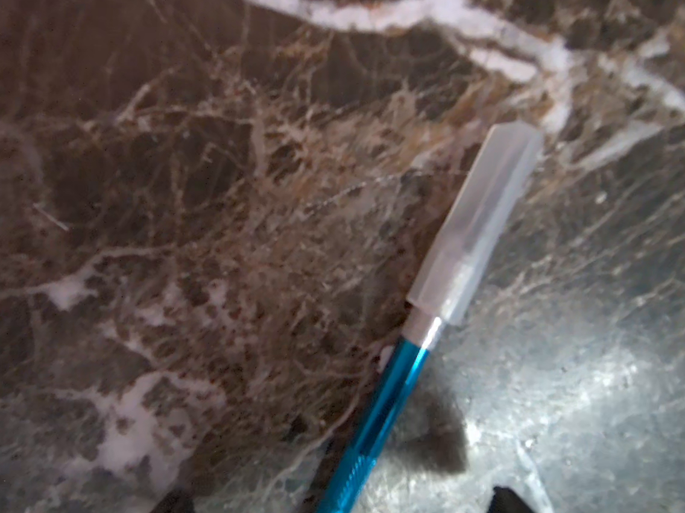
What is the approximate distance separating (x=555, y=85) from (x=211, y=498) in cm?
12.4

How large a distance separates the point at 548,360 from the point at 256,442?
0.076m

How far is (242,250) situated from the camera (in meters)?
0.093

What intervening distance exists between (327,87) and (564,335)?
8.0 centimetres

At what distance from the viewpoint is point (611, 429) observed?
0.107 metres

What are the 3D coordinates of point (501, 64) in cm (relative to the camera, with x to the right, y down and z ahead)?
(3.5, -3.9, 9.2)

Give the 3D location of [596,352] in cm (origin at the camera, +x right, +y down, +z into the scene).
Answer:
(6.5, 2.3, 10.3)

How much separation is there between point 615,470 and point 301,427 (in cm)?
8.7

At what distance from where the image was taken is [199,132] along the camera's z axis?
8.9cm

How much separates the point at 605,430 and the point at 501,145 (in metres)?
0.078

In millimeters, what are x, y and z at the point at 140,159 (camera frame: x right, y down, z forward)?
(-43, -19, 88)

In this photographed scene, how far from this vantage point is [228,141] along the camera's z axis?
8.9cm

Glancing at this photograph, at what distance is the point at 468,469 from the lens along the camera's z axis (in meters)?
0.105

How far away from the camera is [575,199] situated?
9.8 cm

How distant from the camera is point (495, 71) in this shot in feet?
0.302

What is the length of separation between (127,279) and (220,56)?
0.050 meters

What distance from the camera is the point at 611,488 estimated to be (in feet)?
0.358

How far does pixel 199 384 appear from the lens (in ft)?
0.315
